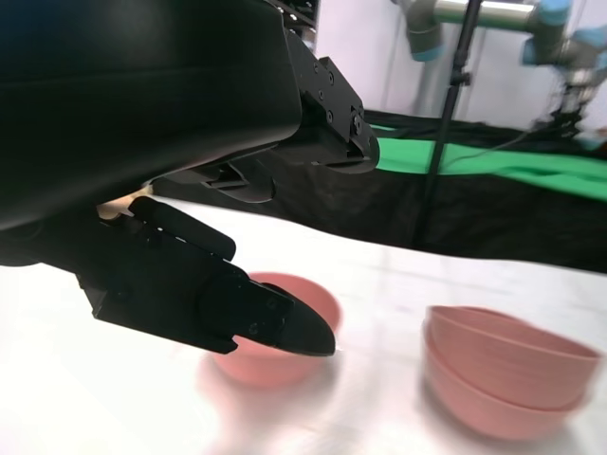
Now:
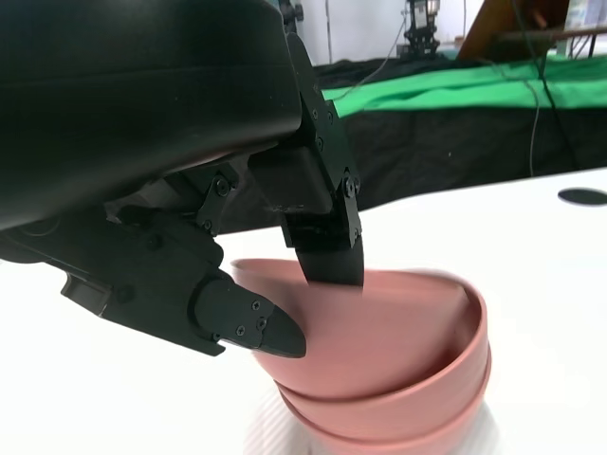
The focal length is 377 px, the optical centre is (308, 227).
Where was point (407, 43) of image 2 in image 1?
[549, 122]
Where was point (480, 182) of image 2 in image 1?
[590, 272]
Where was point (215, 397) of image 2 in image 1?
[347, 348]
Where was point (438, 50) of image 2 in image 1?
[577, 137]
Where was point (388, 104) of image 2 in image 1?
[518, 175]
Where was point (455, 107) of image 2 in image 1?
[585, 196]
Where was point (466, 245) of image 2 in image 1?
[566, 316]
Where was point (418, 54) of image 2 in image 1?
[556, 135]
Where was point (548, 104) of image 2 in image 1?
out of view
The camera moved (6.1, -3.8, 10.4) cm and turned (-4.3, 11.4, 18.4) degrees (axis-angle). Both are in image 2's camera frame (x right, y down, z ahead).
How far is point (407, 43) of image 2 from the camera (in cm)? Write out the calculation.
Match in image 1: (549, 122)
Lens distortion: small
Without the rotation = (549, 122) rotated by (4.3, -11.4, -18.4) degrees = (415, 46)
Shift in x = 415 - 407 = 8 px, too small to triangulate
Depth ≈ 115.2 cm
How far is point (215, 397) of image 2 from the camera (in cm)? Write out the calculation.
Match in image 1: (347, 348)
Lens distortion: small
Without the rotation = (347, 348) rotated by (4.3, -11.4, -18.4) degrees = (304, 311)
Shift in x = 304 - 215 = 89 px
Pixels from centre = 304 - 308 = -4 px
Depth = (focal length · move right - pixels from centre · move ahead) / shift = (377 · 6.1 - (-4) · 10.4) / 89 = (2299.7 - (-41.6)) / 89 = 2341.3 / 89 = 26.3 cm
